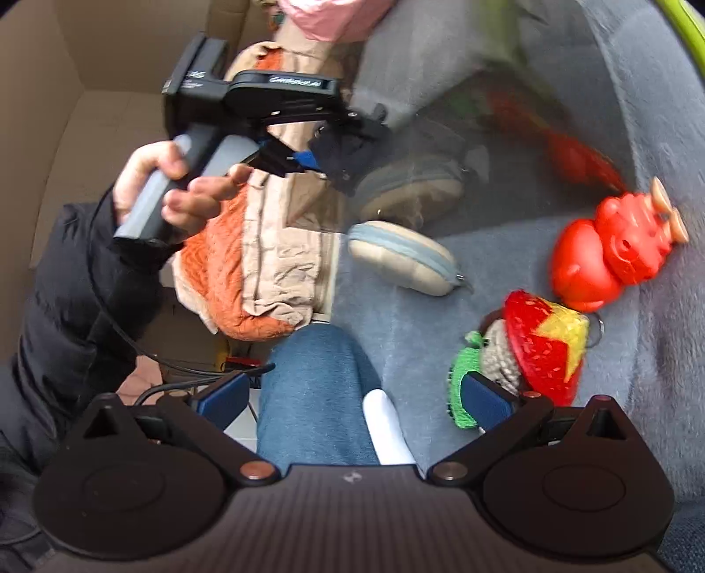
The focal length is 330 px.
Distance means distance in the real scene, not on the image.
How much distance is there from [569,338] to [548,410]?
0.12 metres

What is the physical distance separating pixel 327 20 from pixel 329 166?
53.0 centimetres

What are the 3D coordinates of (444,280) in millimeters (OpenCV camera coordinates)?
(70, -19, 264)

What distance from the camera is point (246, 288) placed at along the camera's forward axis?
788mm

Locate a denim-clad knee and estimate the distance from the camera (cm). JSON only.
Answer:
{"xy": [313, 388], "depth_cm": 36.0}

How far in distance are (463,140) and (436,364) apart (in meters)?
0.23

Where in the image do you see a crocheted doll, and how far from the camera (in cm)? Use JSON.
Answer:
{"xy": [529, 353], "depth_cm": 16.8}

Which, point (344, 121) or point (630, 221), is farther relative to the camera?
point (344, 121)

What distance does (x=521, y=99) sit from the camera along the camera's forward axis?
0.748 feet

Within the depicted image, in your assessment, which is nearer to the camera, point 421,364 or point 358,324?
point 421,364

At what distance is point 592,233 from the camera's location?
154mm

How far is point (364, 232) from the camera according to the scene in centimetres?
26.5

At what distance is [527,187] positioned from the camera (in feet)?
0.76

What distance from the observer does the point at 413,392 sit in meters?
0.34

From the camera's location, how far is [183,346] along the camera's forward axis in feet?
9.66

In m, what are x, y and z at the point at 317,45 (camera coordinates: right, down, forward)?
(-0.127, -0.808, 0.803)

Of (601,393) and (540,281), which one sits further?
(540,281)

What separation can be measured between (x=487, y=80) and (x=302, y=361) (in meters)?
0.38

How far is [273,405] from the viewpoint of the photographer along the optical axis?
358 mm
